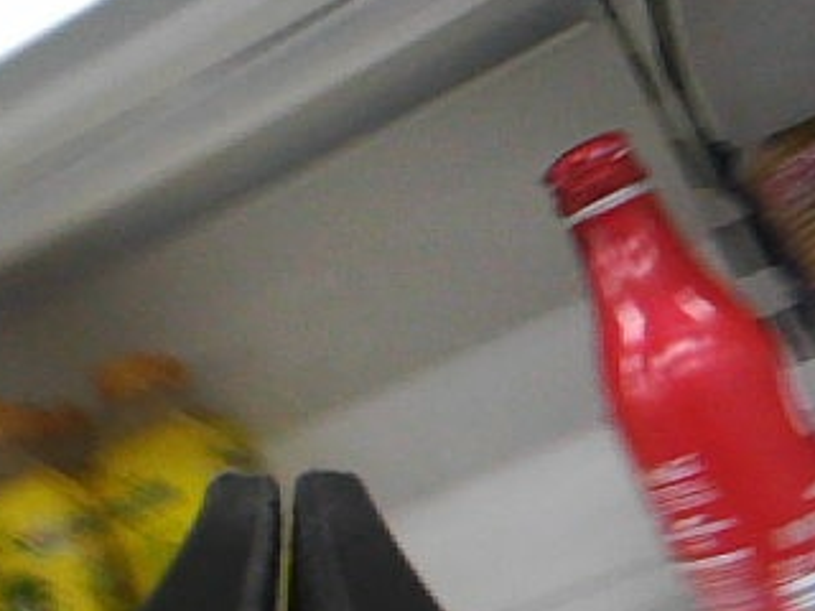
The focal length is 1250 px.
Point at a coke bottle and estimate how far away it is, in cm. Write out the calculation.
Position in the image: (719, 441)
Edge pixels: (638, 474), (801, 402)
Size in pixels = √((801 − 638)² + (474 − 402)²) = 178 px
Real size ≈ 5.1 cm
Distance from the camera = focal length × real size ÷ size in pixels = 1250 × 5.1 ÷ 178 = 35.8 cm
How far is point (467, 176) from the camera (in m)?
0.679
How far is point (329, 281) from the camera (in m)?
0.698
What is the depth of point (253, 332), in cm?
71.0
